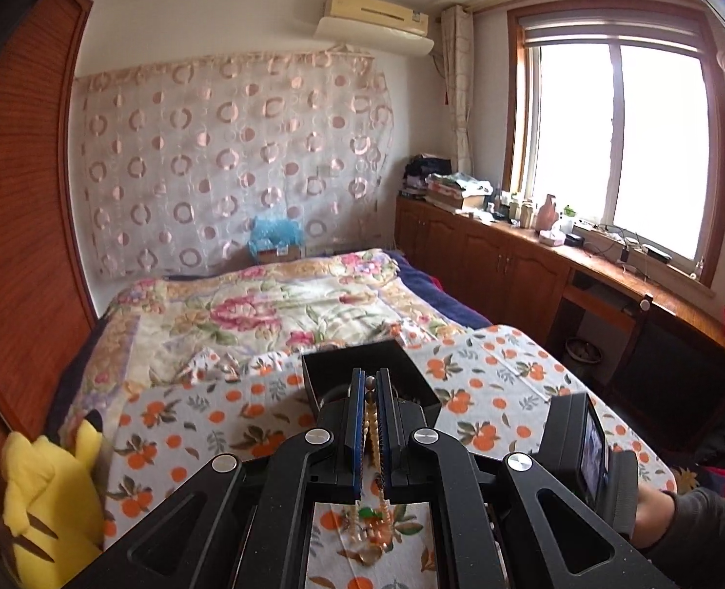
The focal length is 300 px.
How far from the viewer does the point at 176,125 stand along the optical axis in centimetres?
143.6

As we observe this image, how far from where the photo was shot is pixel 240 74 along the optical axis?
146.4 centimetres

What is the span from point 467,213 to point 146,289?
1.842 meters

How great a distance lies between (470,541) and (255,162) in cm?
214.3

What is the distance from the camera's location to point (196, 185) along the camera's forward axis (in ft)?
5.505

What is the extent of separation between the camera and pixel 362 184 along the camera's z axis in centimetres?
215.8

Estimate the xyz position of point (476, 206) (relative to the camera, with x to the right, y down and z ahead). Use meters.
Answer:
(0.742, -0.586, 1.815)

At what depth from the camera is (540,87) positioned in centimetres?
143.1

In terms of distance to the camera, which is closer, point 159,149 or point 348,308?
point 348,308

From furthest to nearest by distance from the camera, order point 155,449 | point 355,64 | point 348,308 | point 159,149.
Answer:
point 355,64 > point 159,149 > point 348,308 > point 155,449

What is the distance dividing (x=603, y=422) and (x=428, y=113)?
248.7cm

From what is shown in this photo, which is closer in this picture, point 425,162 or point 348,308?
point 348,308

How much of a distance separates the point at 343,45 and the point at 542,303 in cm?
216.4

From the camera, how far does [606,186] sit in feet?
4.098

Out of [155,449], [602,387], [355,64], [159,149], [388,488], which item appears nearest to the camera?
[388,488]

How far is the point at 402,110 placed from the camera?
203.6cm

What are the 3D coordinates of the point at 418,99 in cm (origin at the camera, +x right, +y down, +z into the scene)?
(44.2, -159.2, 203.7)

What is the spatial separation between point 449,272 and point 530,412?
1.663 metres

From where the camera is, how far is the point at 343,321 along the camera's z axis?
1.066 m

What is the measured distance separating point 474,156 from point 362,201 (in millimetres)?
943

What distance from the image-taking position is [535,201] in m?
1.674

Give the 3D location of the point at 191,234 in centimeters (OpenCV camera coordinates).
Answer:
(-117.4, -41.9, 179.8)

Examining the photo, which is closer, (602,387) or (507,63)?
(602,387)
